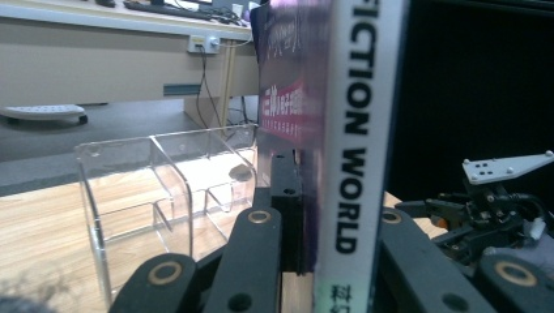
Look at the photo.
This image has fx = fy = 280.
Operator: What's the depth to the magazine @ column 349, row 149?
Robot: 49 mm
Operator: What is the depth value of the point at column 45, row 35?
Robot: 1101 mm
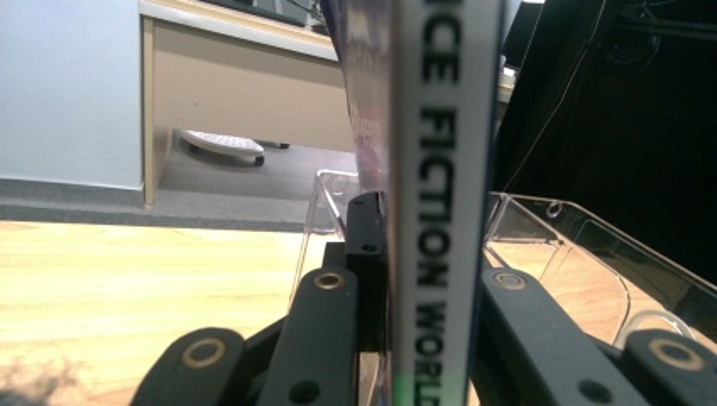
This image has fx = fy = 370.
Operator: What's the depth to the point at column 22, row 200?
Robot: 1196 mm
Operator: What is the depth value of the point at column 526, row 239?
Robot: 280 mm
